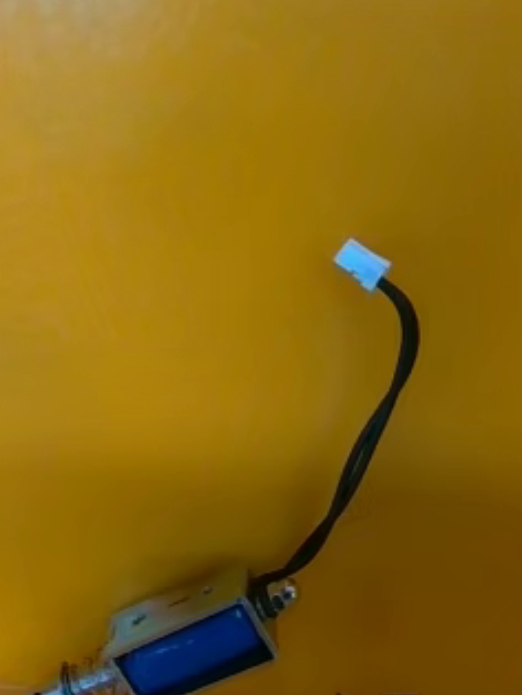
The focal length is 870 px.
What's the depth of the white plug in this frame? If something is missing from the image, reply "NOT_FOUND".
About 14.6 cm.
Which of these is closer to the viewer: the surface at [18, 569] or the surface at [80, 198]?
The surface at [80, 198].
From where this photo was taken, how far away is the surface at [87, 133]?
About 13.7 cm.
